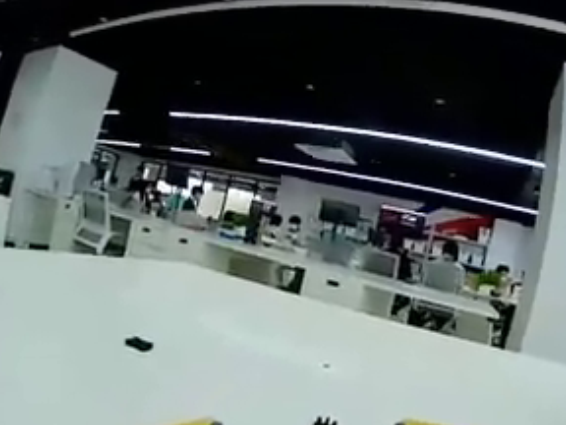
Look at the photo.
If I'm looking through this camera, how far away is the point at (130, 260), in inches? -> 40.9 inches or so.
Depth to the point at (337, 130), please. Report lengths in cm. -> Looks like 452.3 centimeters.
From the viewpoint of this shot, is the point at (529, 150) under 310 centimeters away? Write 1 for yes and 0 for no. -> 0
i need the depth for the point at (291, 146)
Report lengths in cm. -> Roughly 460.3 centimeters from the viewpoint.
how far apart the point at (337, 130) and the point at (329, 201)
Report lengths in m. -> It comes to 0.803 meters.
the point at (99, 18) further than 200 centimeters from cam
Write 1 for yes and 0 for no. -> 1
